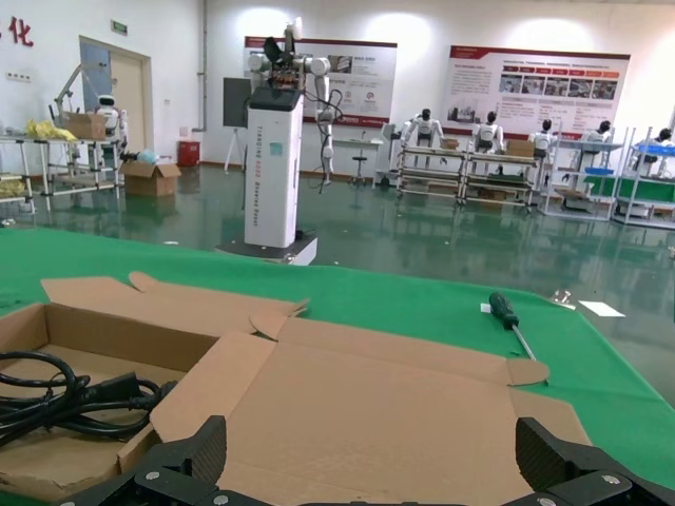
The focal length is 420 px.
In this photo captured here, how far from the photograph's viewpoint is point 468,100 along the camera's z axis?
617.6cm

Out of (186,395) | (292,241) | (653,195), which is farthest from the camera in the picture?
(653,195)

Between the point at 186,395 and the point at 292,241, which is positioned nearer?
the point at 186,395

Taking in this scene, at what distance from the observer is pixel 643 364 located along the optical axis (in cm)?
216.7

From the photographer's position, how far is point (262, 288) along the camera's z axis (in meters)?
0.723

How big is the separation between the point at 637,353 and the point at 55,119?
5.927 meters

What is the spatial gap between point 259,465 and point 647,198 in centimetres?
622.5

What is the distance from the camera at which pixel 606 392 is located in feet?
1.620

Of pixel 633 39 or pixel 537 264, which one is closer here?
pixel 537 264

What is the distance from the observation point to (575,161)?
5767mm

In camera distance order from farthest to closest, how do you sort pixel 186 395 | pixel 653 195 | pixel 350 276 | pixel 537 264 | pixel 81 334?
1. pixel 653 195
2. pixel 537 264
3. pixel 350 276
4. pixel 81 334
5. pixel 186 395

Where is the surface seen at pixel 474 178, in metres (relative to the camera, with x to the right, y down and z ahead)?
(1.895, -1.084, 5.824)

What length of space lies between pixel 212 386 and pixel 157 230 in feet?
12.648

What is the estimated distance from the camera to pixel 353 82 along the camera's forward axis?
249.84 inches

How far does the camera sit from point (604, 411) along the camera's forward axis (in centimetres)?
45.7

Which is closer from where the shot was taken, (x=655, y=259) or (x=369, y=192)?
(x=655, y=259)

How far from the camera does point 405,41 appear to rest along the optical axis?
6.105m

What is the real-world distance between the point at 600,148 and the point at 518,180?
113.5 cm

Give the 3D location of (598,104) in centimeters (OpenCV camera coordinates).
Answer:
(371.2, -216.2, 586.4)

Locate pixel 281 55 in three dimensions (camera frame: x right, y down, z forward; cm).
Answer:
(-35.0, -119.4, 245.1)

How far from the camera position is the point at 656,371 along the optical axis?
2084 millimetres

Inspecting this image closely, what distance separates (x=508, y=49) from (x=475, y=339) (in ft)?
21.417

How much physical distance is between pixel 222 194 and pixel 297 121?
3.269 meters
